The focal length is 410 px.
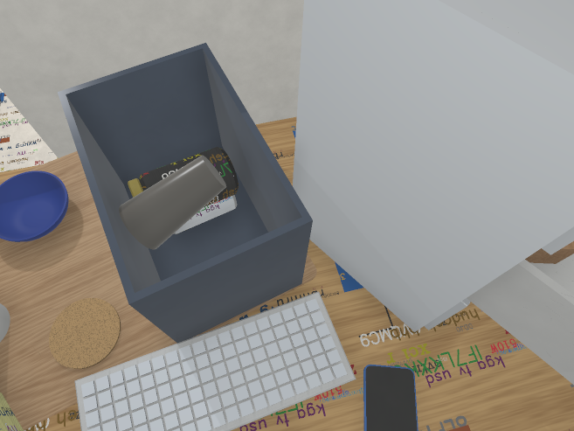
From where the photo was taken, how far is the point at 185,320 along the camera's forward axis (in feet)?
1.66

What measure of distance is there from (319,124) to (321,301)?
28.5 cm

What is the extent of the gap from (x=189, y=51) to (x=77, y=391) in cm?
47.7

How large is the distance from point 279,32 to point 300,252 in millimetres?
669

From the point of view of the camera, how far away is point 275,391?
21.27 inches

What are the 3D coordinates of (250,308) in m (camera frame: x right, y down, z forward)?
(-0.055, 0.137, 0.601)

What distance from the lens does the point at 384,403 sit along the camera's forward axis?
545mm

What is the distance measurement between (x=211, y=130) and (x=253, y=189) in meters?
0.14

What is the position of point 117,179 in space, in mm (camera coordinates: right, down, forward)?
(-269, -57, 639)

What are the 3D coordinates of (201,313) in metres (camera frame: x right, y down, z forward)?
(-0.108, 0.124, 0.512)

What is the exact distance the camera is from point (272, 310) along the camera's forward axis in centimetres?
59.2

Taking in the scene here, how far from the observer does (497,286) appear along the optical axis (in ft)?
1.33

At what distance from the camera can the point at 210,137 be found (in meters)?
0.70

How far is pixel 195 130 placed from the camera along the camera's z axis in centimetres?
66.9

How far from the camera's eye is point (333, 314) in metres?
0.61

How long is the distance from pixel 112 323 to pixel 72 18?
62.0 cm

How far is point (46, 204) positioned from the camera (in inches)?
26.55
